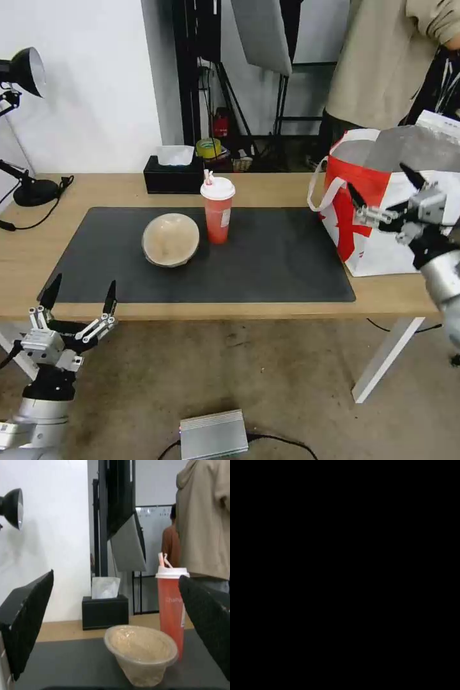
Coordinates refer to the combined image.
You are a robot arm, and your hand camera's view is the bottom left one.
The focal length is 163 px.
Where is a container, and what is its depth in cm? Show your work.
Pixel: (142, 650)
Edges: (127, 625), (162, 678)
Span in pixels = √((162 − 127)² + (678 − 625)²) = 64 px
Real span ≈ 16.2 cm
Distance = focal length × real span / span in pixels = 163 × 16.2 / 64 = 41.3 cm
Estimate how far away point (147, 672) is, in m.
0.307
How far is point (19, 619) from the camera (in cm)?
8.8
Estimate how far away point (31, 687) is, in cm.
36.8
